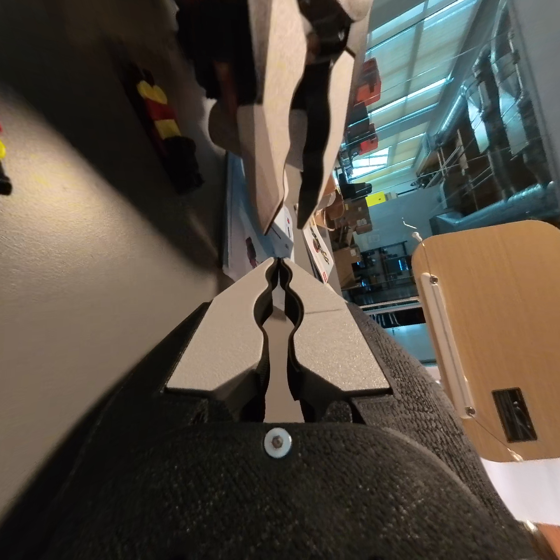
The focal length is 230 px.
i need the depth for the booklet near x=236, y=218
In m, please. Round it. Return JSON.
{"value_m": 0.17}

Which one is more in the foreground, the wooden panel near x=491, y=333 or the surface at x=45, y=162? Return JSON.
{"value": "surface at x=45, y=162"}

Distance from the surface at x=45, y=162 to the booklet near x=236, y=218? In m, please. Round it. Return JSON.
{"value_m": 0.11}

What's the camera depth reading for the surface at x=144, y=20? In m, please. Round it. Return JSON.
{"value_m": 0.13}

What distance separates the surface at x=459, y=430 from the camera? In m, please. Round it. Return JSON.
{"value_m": 0.06}

